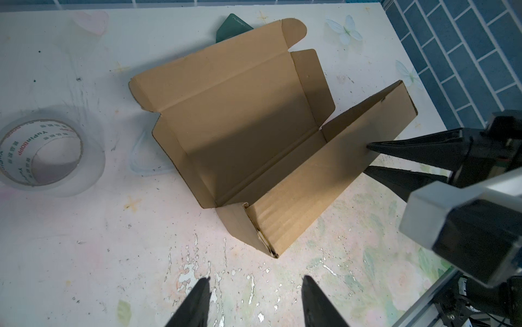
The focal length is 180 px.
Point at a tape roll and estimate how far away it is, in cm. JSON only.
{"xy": [51, 158], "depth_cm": 26.1}
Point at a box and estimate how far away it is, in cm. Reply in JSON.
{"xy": [242, 99], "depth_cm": 32.6}
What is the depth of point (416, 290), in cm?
39.0
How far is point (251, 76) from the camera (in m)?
0.33
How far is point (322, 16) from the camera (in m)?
0.50
